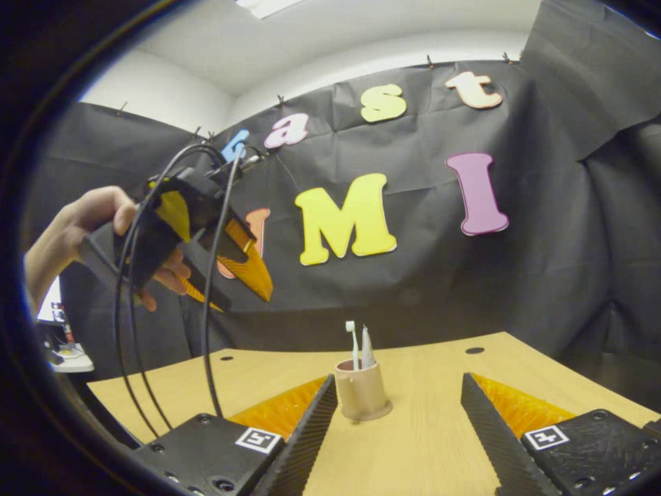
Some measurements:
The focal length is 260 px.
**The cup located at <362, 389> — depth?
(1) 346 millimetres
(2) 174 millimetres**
1

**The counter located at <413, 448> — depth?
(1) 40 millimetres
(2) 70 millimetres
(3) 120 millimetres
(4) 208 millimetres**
4

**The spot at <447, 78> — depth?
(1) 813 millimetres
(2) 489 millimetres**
1

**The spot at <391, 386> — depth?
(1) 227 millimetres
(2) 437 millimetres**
2

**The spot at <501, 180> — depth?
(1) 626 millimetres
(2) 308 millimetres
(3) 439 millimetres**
1

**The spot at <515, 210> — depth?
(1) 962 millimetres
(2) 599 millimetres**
2

